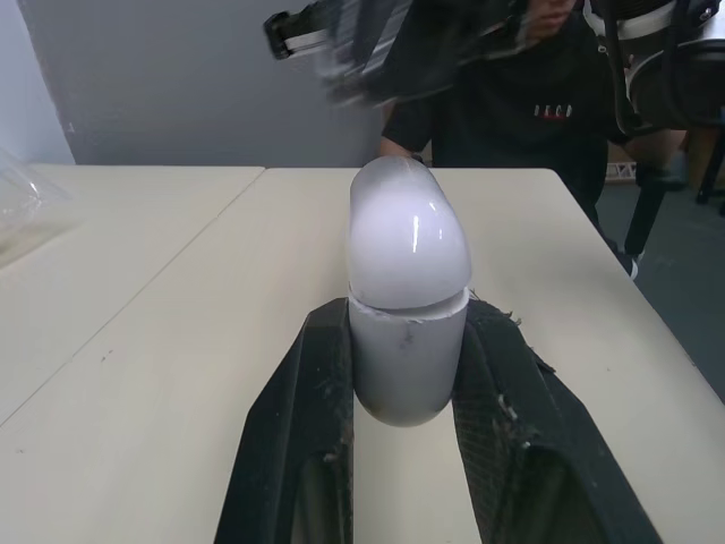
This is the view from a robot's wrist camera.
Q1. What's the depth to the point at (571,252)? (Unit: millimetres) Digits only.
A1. 381

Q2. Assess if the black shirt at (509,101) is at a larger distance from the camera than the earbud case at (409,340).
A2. Yes

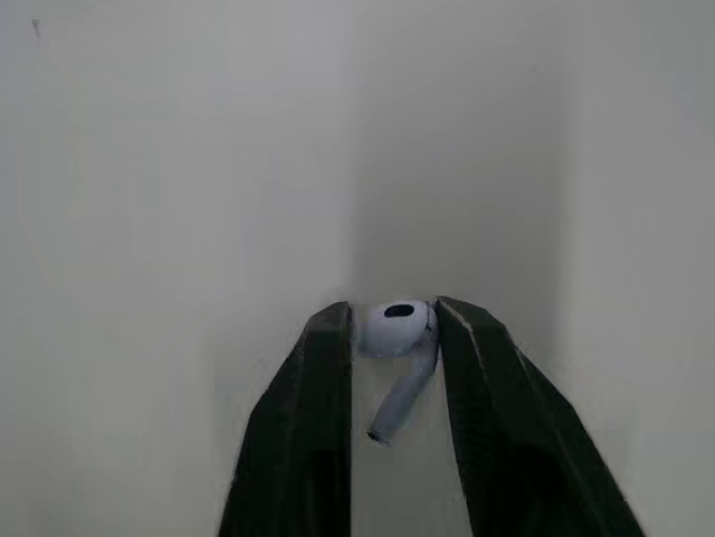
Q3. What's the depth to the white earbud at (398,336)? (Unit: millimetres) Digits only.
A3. 95

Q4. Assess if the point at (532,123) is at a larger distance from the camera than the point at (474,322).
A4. Yes

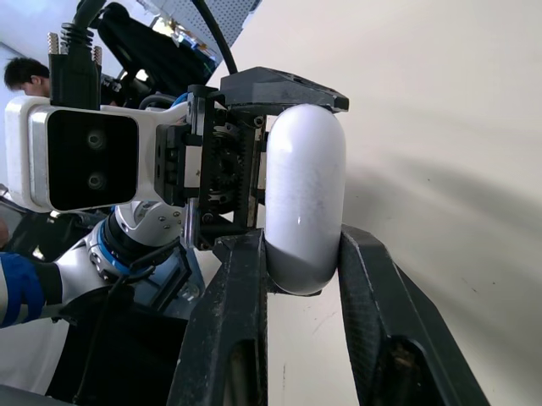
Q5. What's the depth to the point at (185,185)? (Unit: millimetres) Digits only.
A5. 150

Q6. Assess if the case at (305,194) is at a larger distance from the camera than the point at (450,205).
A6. No

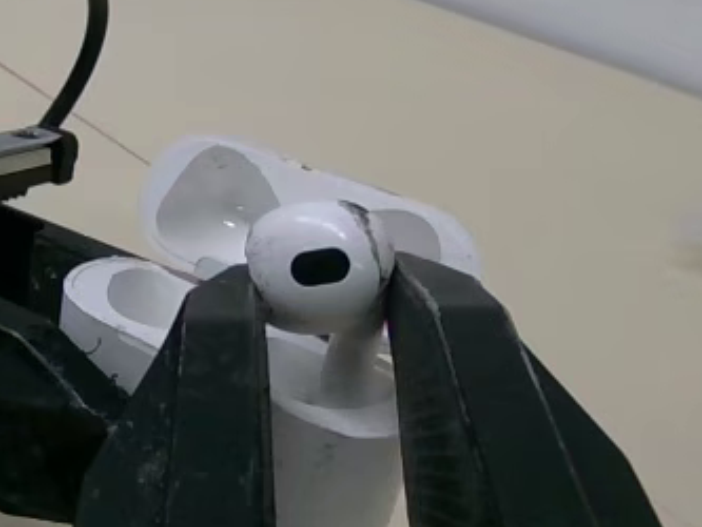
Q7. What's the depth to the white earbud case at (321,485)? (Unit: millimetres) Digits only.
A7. 100

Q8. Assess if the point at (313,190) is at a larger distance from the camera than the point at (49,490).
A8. Yes

